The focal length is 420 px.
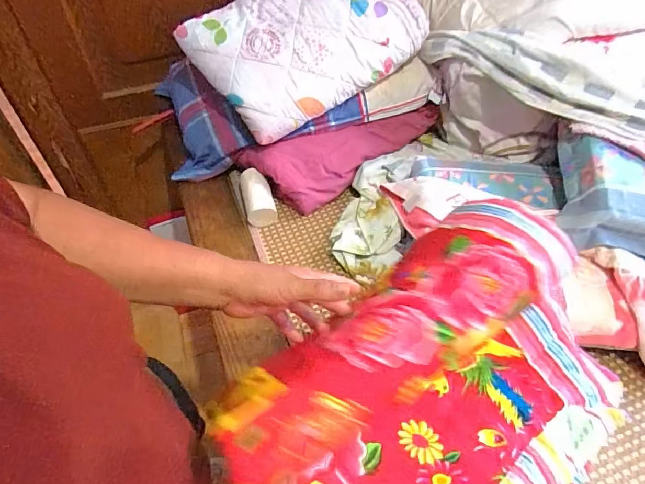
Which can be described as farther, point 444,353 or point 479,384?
point 479,384

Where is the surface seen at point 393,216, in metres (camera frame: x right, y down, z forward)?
(0.132, -0.049, 0.804)

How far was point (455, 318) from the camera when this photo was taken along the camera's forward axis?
446 mm

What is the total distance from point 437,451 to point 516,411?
5.02 inches

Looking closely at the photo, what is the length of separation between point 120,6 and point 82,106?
27.0 cm

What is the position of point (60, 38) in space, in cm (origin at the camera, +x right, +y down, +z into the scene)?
(-61.7, -47.8, 93.4)

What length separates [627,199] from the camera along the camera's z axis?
2.130ft

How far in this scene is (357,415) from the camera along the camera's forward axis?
1.250 feet

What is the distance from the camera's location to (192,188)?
2.953ft

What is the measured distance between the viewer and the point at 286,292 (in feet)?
1.284

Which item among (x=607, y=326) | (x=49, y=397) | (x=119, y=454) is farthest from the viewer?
(x=607, y=326)

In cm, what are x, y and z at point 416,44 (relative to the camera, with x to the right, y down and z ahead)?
(20.1, -42.8, 89.9)

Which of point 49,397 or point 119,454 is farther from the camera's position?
point 119,454

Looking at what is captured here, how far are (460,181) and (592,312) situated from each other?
0.973 ft

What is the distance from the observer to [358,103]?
0.913 metres

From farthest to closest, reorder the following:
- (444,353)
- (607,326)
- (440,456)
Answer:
1. (607,326)
2. (440,456)
3. (444,353)

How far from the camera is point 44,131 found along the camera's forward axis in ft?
3.352

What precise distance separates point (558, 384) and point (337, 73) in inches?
25.81

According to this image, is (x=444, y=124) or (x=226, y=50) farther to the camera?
(x=444, y=124)

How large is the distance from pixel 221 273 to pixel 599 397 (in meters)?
0.534

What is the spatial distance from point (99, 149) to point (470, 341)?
1082 millimetres

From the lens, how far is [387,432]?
522 millimetres

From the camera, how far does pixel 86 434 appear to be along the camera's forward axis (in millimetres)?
219
